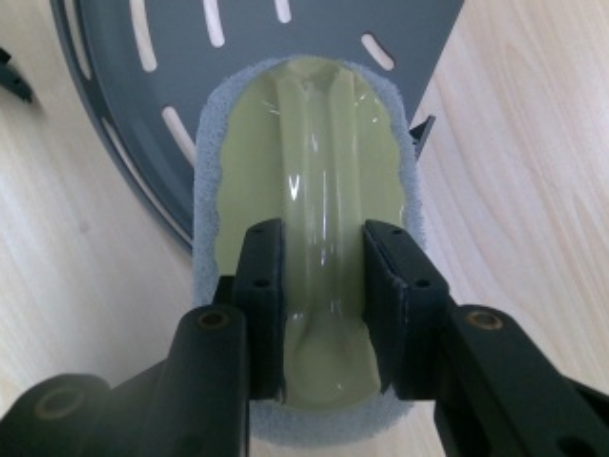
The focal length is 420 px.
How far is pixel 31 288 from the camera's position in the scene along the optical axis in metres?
0.23

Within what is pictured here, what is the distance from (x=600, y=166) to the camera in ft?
0.87

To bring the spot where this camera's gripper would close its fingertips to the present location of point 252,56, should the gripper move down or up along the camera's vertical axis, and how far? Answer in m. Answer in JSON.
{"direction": "up", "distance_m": 0.104}

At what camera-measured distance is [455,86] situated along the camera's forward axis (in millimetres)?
250

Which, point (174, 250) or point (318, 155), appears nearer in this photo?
point (318, 155)

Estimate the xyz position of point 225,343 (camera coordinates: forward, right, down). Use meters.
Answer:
(0.065, -0.013, 0.018)

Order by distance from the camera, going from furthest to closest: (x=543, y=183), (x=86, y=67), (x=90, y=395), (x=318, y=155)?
(x=543, y=183) → (x=86, y=67) → (x=318, y=155) → (x=90, y=395)

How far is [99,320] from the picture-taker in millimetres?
232

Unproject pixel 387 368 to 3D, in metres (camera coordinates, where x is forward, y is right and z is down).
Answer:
(0.083, 0.016, 0.028)

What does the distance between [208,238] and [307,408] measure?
0.06 m

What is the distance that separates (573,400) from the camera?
0.177 feet

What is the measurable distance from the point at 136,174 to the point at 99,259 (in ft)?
0.17

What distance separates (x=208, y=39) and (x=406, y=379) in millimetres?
215

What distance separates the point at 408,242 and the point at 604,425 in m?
0.05

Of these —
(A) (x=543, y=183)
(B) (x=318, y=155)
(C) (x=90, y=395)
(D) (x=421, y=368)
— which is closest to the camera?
(C) (x=90, y=395)

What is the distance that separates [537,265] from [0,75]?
0.32 meters

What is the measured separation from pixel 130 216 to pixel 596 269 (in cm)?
28.8

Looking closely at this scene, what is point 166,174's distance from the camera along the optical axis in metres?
0.23

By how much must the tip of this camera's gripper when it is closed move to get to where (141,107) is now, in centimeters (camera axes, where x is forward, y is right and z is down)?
(11.4, -9.5, -7.4)

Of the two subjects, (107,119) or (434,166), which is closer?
(107,119)

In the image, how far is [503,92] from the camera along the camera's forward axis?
25.3cm

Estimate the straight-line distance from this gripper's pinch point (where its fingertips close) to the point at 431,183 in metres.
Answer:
0.16

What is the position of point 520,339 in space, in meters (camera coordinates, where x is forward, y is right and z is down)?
(0.067, 0.034, 0.018)

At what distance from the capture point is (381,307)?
85 mm

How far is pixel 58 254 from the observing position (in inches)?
8.94

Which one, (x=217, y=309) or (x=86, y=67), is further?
(x=86, y=67)

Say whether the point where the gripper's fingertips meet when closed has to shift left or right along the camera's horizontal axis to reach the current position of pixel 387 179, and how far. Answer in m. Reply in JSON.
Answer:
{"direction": "right", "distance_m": 0.020}
